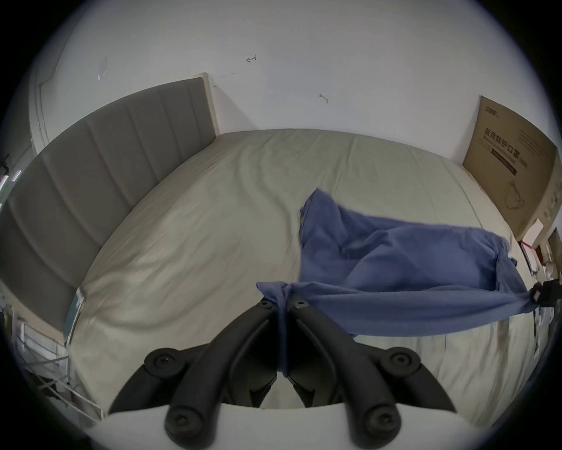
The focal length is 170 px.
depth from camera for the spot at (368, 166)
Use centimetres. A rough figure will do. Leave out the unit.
44
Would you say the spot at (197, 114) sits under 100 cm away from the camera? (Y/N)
Y
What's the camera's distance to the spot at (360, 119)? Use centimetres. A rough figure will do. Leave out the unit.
64
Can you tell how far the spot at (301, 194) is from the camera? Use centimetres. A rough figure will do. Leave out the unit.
36
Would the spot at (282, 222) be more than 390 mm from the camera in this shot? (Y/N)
N
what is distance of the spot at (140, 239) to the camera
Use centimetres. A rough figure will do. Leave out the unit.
30
